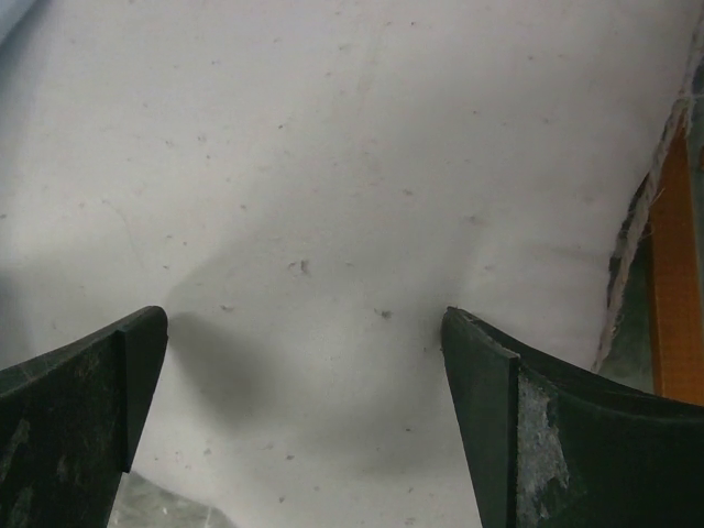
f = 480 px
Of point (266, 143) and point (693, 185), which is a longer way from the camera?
point (693, 185)
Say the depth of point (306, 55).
0.152 m
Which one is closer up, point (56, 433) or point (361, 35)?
point (56, 433)
